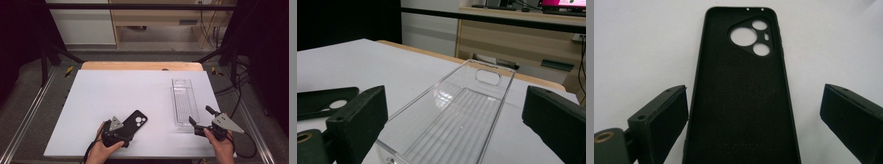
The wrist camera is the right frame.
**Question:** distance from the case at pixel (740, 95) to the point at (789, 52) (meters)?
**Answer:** 0.071

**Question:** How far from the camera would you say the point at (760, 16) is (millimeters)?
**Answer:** 176

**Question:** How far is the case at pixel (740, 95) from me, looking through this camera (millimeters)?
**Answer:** 129

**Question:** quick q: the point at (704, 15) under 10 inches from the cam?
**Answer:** Yes.

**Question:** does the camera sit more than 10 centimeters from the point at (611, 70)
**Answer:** Yes.

